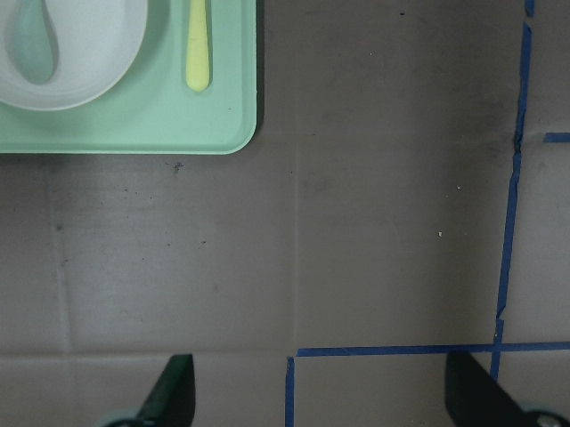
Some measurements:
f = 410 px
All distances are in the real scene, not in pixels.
1. how far pixel (216, 334) from pixel (9, 28)
approximately 367 mm
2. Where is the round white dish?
The round white dish is on the tray in the top left corner.
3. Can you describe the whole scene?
The camera looks down at a mostly empty, brownish-grey surface with strips of tape along the right and bottom. A tray in the top left holds a round dish and utensil handles. Two dark gripper fingers show at the bottom edge.
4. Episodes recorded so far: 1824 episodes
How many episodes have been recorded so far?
So far, 1824 episodes have been recorded.
5. distance from camera to pixel (120, 339)?
approximately 452 mm
6. Please estimate how far pixel (505, 59) lies from the plate at pixel (90, 53).
approximately 409 mm
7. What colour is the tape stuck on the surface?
Dark blue
